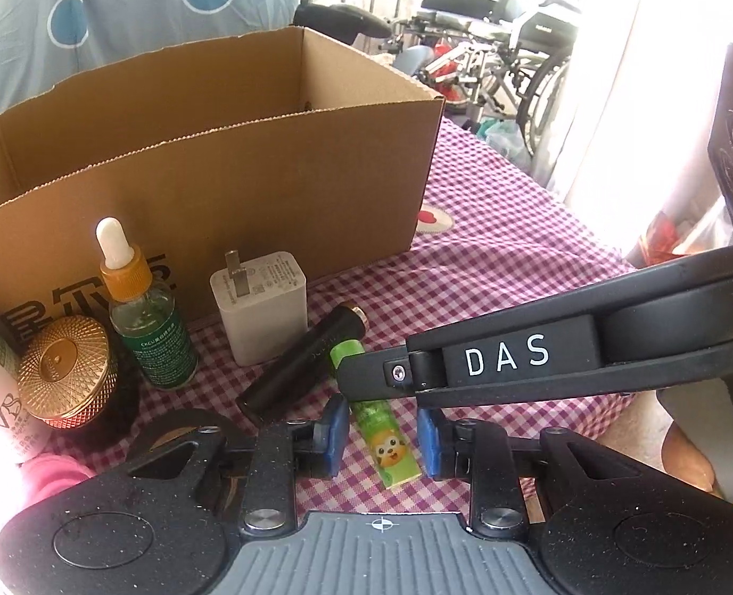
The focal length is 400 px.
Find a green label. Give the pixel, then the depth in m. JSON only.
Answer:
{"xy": [160, 353], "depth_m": 0.160}

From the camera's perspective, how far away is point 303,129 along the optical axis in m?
0.160

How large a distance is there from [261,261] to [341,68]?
0.567 ft

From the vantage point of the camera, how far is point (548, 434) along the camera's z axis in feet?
0.289

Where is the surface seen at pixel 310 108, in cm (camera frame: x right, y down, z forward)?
(-5.2, -17.0, 33.1)

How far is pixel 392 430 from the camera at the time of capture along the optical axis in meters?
0.130

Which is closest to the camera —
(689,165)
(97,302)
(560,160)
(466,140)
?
(97,302)

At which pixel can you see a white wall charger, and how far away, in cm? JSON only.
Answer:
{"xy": [263, 305], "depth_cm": 17.1}

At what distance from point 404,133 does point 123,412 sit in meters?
0.194

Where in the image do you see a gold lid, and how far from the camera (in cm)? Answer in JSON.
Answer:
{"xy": [66, 366], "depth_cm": 13.6}

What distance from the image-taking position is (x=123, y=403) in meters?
0.160

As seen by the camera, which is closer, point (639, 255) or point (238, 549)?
point (238, 549)

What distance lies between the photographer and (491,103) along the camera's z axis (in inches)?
44.55

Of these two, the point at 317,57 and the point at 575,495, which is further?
the point at 317,57

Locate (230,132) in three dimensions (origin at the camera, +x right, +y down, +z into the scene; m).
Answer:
(-0.055, -0.066, 0.144)

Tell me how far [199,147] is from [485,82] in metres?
1.158

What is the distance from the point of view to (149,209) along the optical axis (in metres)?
0.149

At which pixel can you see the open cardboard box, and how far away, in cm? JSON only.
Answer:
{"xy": [223, 172], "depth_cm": 15.6}

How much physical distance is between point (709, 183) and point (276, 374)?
119.8 cm

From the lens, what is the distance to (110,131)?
0.272 metres

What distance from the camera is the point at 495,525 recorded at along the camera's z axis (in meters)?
0.058
